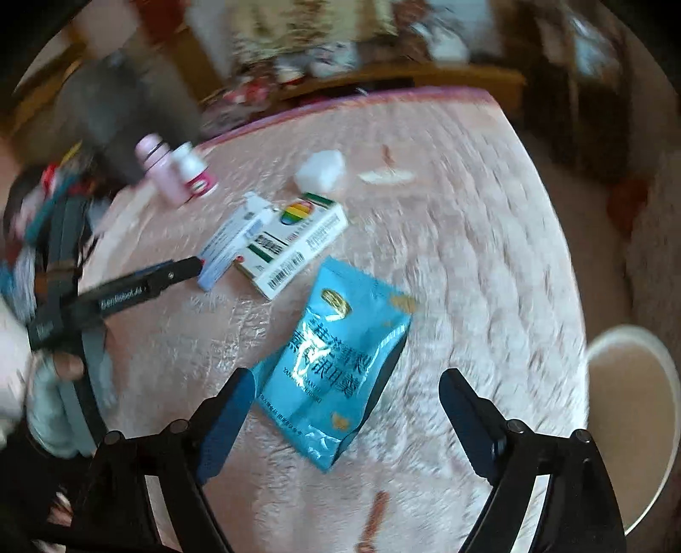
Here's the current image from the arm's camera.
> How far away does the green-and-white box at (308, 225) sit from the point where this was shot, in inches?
8.5 in.
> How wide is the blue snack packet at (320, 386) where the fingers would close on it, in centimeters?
It's about 6.5 cm across.
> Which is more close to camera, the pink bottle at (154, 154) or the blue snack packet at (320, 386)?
The blue snack packet is closer to the camera.
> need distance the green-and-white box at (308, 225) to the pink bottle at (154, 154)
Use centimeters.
They're about 39.6 cm apart.
